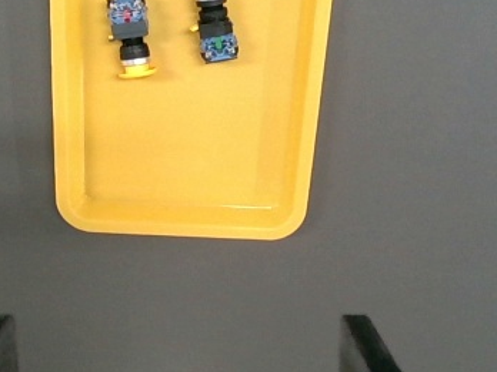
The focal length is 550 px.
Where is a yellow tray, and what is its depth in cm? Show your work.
Pixel: (194, 148)
Endpoints: (52, 62), (321, 77)
Size in pixels = sqrt((321 - 52)^2 + (77 - 62)^2) = 269 px
Physical size: about 26.3 cm
Distance from the camera = focal length * physical size / size in pixels = 550 * 26.3 / 269 = 53.8 cm
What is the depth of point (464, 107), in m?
0.587
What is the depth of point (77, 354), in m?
0.676
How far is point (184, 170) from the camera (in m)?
0.603
